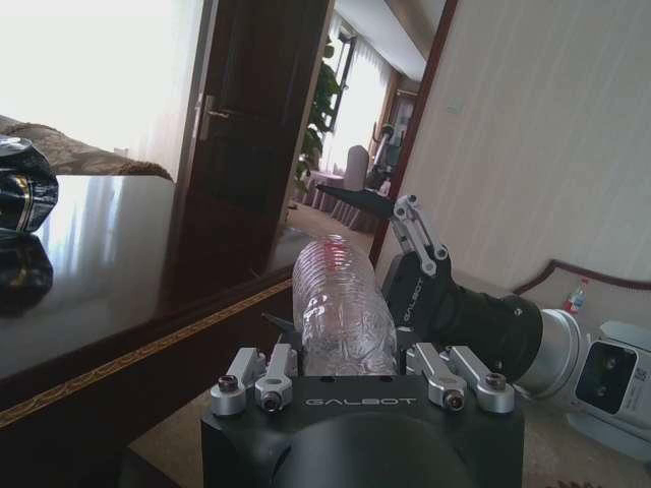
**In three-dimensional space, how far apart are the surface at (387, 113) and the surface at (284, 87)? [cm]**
301.1

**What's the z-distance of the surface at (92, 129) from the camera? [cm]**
228.8

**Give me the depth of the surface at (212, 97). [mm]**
2056

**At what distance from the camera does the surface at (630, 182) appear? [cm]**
187.0

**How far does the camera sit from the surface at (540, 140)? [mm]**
2000

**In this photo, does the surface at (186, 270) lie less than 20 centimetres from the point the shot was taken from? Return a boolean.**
False

